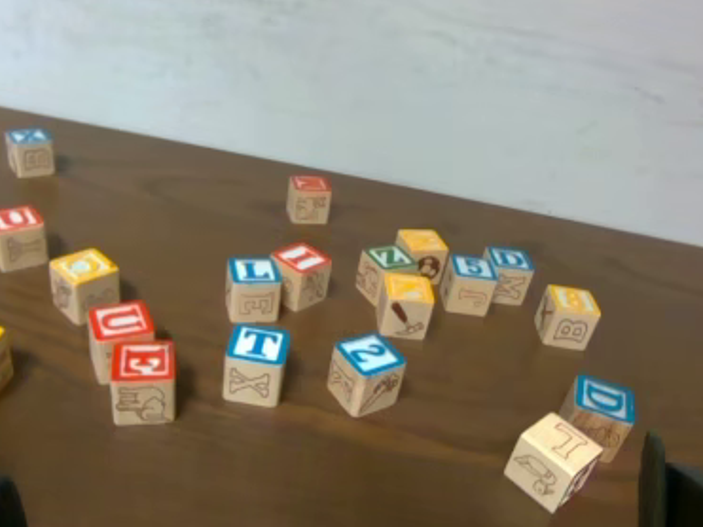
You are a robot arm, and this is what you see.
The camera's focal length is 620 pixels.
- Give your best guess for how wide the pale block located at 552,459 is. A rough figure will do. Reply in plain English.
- Around 4 centimeters, I'd say.
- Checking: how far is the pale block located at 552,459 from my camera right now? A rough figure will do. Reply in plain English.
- Looks like 29 centimeters.
